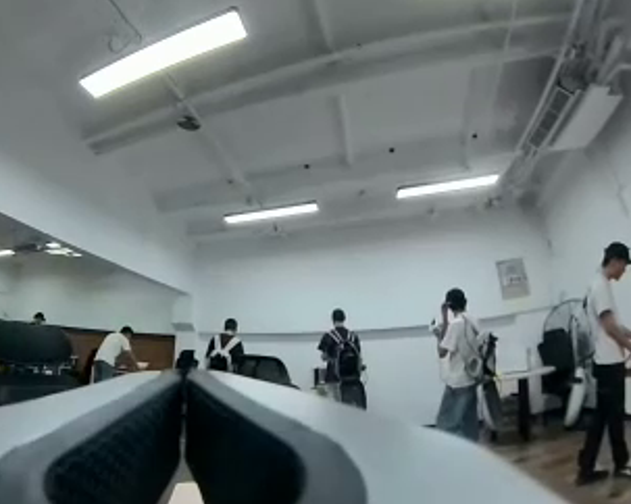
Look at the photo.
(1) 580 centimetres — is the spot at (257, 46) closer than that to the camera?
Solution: yes
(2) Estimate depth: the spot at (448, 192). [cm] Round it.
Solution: approx. 468 centimetres
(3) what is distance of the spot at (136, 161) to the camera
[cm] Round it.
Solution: approx. 350 centimetres
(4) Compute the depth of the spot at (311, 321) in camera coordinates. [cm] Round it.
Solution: approx. 494 centimetres
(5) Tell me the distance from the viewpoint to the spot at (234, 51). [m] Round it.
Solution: approx. 2.42 metres
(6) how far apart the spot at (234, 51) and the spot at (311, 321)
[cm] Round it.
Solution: approx. 384 centimetres
